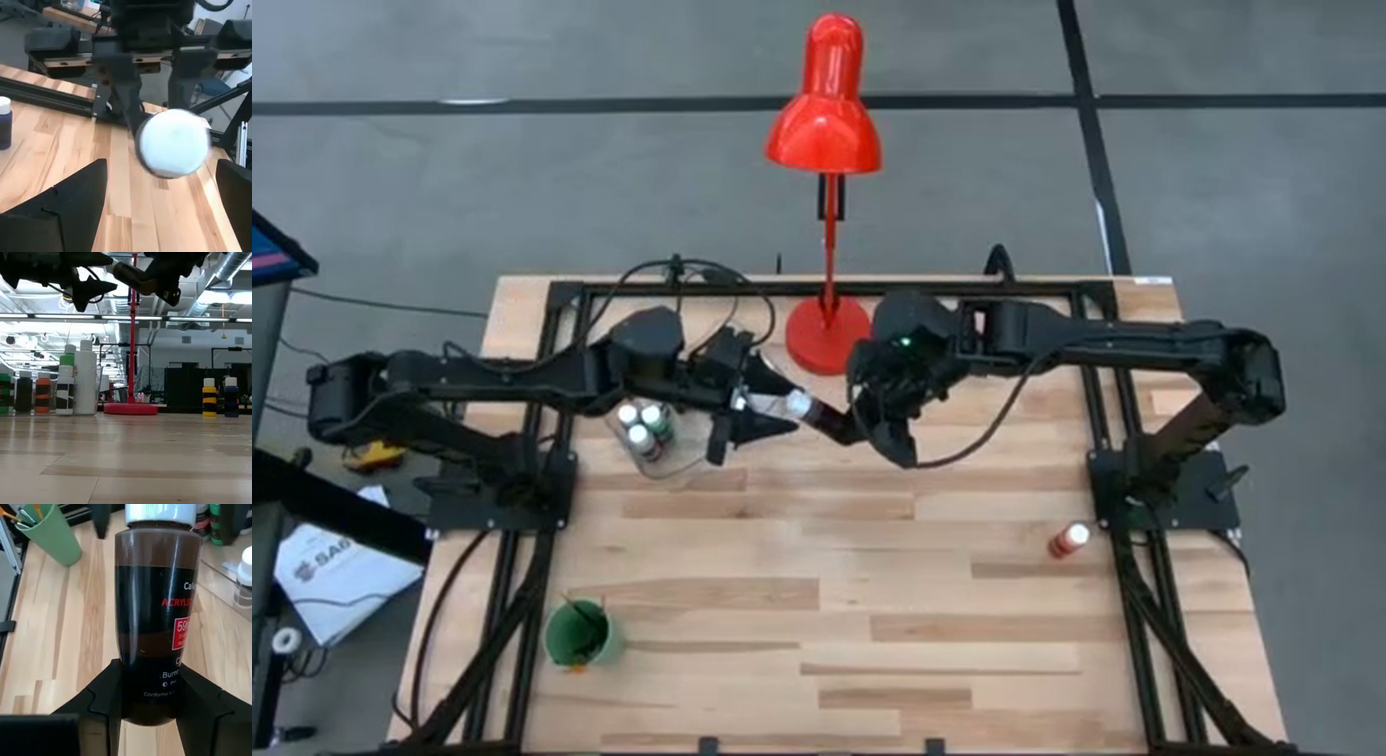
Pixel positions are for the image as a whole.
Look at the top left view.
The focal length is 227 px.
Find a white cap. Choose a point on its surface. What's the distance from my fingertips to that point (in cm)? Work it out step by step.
Where the fingertips would meet: pixel (167, 167), depth ~ 11.0 cm
White cap: pixel (174, 142), depth ~ 8.7 cm
Forward = object depth - fingertip depth = 8.7 - 11.0 = -2.3 cm
Right of the fingertips ~ 0.0 cm
Down from the fingertips ~ -1.4 cm
Total distance = sqrt(forward**2 + right**2 + down**2) = sqrt((-2.3)**2 + 0.0**2 + (-1.4)**2) = 2.7 cm
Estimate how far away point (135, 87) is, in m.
0.168
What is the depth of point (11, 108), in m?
0.540
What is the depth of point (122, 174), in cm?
47.6
